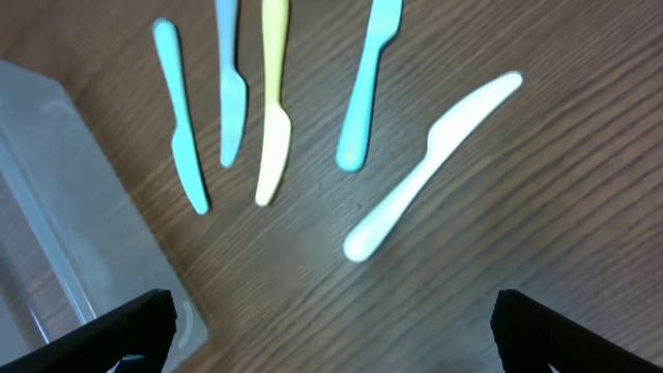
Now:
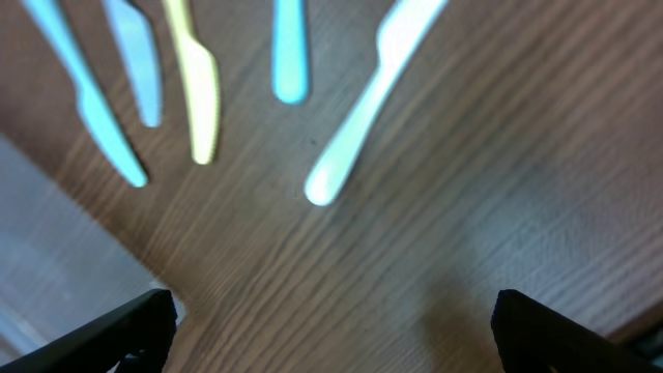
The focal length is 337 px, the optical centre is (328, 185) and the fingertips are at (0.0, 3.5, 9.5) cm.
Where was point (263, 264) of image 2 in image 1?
[290, 306]
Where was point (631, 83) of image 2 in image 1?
[638, 207]
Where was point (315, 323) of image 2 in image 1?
out of view
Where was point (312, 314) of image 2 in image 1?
[324, 364]
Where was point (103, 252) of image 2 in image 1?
[150, 263]
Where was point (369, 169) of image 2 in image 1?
[402, 237]
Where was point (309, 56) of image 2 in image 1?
[369, 135]
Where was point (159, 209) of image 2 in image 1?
[210, 237]
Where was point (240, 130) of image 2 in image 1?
[298, 183]
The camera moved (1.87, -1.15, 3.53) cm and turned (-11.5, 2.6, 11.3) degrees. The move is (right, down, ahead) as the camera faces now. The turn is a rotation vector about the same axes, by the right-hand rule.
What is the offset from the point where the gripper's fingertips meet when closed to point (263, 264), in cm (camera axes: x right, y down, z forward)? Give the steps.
In image 1: (290, 306)
Lens distortion: small
Without the rotation = (290, 306) rotated by (11.5, -2.6, -11.3) degrees = (294, 241)
Disparity in x = 294 - 263 = 31 px
Pixels from centre = 294 - 328 = -34 px
Depth = (focal length × move right - pixels from centre × move ahead) / disparity = (337 × 1.87 - (-34) × 3.53) / 31 = (630.19 - (-120.02)) / 31 = 750.21 / 31 = 24.2 cm
Right of the camera = (x - centre x) × depth / focal length = (263 - 328) × 24.2 / 337 = -4.7 cm
Down from the camera = (y - centre y) × depth / focal length = (264 - 185) × 24.2 / 337 = 5.7 cm
Offset = (right, down, depth) - fingertips = (-4.7, 5.7, 24.2) - (0.0, 3.5, 9.5) = (-4.7, 2.2, 14.7) cm
Between the fingers? no
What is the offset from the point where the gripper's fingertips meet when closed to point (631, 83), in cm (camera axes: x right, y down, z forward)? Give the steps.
In image 1: (638, 207)
Lens distortion: small
Without the rotation = (638, 207) rotated by (11.5, -2.6, -11.3) degrees = (610, 81)
Disparity in x = 610 - 631 = -21 px
Pixels from centre = 610 - 328 = 282 px
Depth = (focal length × move right - pixels from centre × move ahead) / disparity = (337 × 1.87 - 282 × 3.53) / (-21) = (630.19 - 995.46) / (-21) = -365.27 / (-21) = 17.4 cm
Right of the camera ≈ 15.8 cm
Down from the camera ≈ -5.3 cm
Offset = (right, down, depth) - fingertips = (15.8, -5.3, 17.4) - (0.0, 3.5, 9.5) = (15.8, -8.8, 7.9) cm
Between the fingers? no
